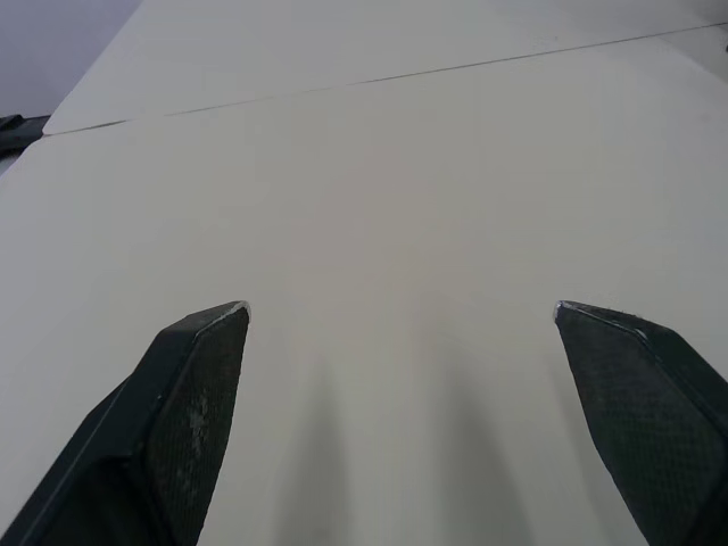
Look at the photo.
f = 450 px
quick check: point column 338, row 448 or point column 166, row 419 closer to cam?
Point column 166, row 419 is nearer.
How far back from the lens is point column 394, row 338 in cm?
Maybe 16.0 centimetres.
How far is point column 484, row 496 from where the picture was taken in cm?
12.0 centimetres from the camera.
How far does the camera sit from point column 393, row 346 in cm?
Its depth is about 15.8 centimetres.
